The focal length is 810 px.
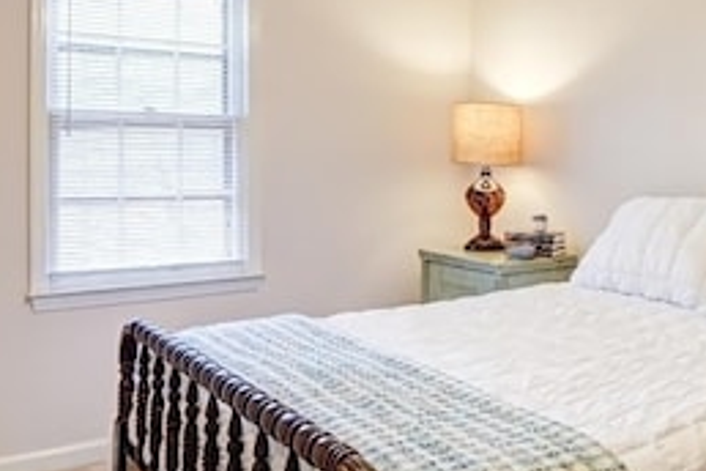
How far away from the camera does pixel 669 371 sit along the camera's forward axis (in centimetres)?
194

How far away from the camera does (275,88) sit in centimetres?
371

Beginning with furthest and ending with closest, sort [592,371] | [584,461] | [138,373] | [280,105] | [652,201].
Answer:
1. [280,105]
2. [652,201]
3. [138,373]
4. [592,371]
5. [584,461]

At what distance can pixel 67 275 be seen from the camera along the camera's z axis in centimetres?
344

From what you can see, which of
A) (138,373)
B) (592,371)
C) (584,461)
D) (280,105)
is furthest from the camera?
(280,105)

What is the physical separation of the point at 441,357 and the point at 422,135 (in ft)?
7.00

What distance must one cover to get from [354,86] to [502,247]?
1056 millimetres

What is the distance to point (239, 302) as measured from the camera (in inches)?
148

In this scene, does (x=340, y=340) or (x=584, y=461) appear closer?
(x=584, y=461)

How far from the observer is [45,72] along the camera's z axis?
3289mm

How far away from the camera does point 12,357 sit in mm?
3341

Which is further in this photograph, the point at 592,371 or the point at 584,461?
the point at 592,371

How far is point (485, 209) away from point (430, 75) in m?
0.77

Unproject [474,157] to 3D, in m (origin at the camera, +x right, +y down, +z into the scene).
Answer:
(0.60, -0.38, 3.85)

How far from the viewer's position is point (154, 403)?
90.9 inches

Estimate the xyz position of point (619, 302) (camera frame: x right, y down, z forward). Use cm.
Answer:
(93, 23, 274)

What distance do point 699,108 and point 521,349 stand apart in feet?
4.71

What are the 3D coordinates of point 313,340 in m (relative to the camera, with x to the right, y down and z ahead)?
(-0.09, 0.28, 2.30)

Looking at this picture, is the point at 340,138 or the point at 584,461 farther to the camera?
the point at 340,138

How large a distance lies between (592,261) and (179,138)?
1834 millimetres

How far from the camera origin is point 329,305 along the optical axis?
3946 millimetres

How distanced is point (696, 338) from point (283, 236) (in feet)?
6.73

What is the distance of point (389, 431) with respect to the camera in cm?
160
